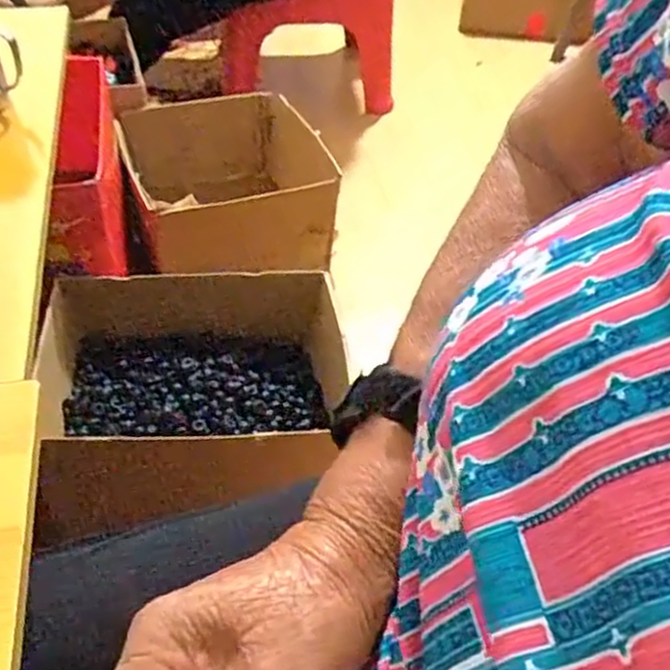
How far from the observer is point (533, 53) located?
2.166m

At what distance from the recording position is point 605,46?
9.60 inches

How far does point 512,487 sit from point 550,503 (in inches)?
0.44

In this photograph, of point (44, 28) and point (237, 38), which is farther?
point (237, 38)

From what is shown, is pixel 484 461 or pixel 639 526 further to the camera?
pixel 484 461

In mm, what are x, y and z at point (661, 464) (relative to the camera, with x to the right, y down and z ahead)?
(67, 27, 149)

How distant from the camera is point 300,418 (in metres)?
0.882

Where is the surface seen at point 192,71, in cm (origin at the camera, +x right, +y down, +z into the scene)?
(-37.1, -67.9, 184.9)

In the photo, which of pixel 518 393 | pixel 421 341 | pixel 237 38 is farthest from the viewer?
pixel 237 38

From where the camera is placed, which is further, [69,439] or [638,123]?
[69,439]

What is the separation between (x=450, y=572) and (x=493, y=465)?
0.139 feet

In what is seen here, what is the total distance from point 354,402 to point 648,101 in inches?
5.88

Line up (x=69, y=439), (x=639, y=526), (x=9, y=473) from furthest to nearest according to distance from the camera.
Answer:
(x=69, y=439)
(x=9, y=473)
(x=639, y=526)

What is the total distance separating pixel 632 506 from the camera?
0.149 metres

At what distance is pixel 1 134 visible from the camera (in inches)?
24.21

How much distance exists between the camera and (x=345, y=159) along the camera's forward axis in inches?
99.49

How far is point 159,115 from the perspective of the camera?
1194mm

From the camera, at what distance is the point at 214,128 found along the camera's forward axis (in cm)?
128.0

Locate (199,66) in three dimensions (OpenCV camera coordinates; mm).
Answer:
(-351, -691, 1849)

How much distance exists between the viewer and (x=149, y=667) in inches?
8.67

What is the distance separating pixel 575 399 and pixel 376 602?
12.1 centimetres

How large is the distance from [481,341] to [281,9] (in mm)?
1654

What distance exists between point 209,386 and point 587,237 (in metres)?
0.701
